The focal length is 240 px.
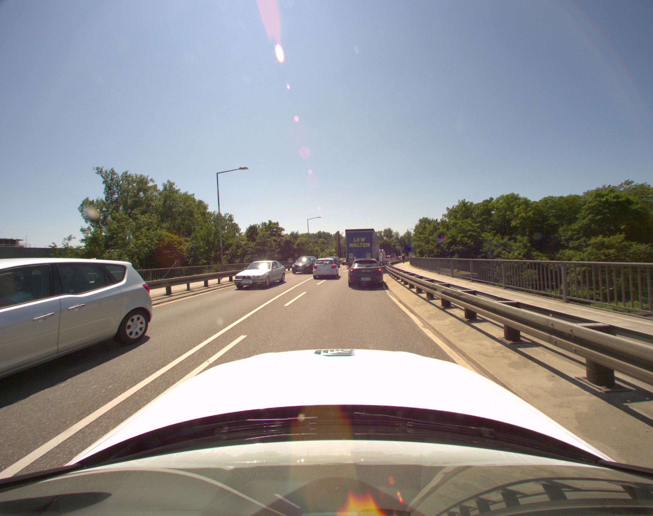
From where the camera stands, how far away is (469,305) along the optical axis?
4.50 meters

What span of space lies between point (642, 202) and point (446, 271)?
3080 inches

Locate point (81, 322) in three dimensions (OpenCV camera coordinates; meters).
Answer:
(-3.66, 0.95, 3.59)

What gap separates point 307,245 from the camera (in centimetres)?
4707

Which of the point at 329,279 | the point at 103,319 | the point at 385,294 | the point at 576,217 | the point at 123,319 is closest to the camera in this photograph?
the point at 103,319

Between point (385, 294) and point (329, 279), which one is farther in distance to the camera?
point (329, 279)

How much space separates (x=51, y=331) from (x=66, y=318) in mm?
200

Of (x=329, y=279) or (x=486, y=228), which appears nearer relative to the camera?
(x=329, y=279)

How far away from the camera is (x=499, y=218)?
6330 centimetres

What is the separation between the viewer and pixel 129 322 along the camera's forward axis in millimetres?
4490

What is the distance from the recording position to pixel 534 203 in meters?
62.8

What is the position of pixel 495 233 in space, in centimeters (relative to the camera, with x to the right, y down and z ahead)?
(4134, -563, 6142)

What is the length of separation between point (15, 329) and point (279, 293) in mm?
7674

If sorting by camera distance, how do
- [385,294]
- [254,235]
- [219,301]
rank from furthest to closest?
1. [254,235]
2. [385,294]
3. [219,301]

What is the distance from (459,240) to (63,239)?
9186cm

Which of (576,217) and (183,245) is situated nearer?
(183,245)

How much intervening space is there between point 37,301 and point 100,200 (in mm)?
77325

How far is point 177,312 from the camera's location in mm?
6938

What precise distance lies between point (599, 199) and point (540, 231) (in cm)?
1452

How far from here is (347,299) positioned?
869cm

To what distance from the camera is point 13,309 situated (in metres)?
2.86

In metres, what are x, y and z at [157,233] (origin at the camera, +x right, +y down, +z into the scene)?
(-32.28, -4.30, 45.29)

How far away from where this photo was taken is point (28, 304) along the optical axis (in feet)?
9.73
